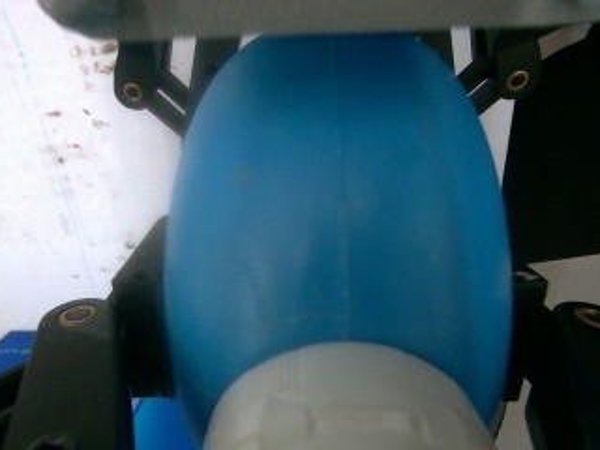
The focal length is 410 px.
What depth would a depth sensor at the camera report for the white cap located at (349,402)? Approximately 5.2 centimeters
How far is pixel (578,113) from me, looking through this camera? Approximately 38.2 centimeters
